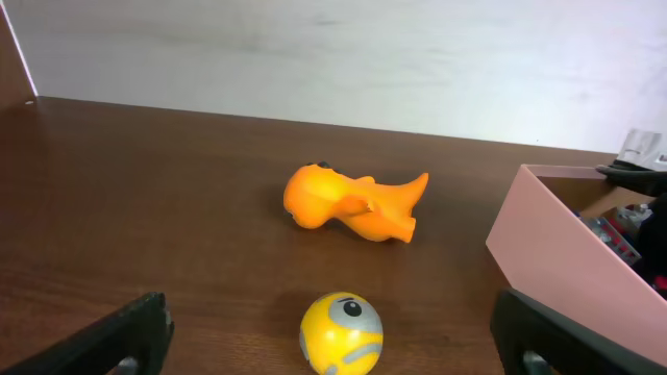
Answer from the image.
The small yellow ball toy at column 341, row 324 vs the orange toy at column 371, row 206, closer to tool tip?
small yellow ball toy
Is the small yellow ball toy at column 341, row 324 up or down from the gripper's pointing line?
down
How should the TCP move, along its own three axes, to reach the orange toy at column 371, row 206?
3.5 cm right, then 8.7 cm down, then 21.3 cm forward
